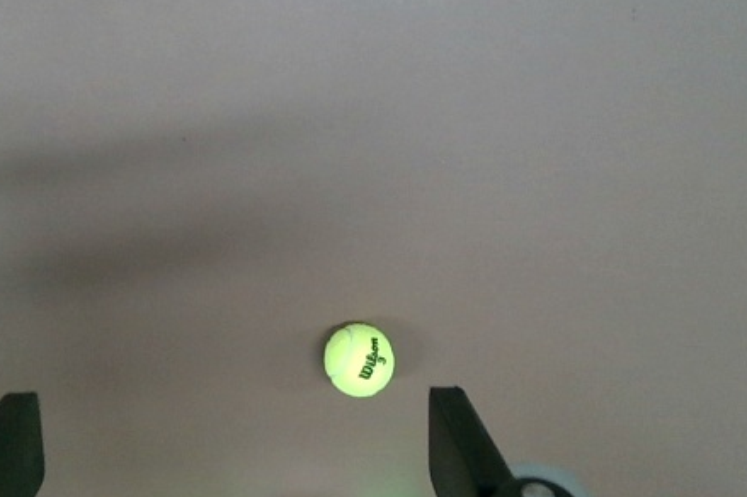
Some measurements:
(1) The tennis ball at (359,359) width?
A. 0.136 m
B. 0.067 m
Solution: B
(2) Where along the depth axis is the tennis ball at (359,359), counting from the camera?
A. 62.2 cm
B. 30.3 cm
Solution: A
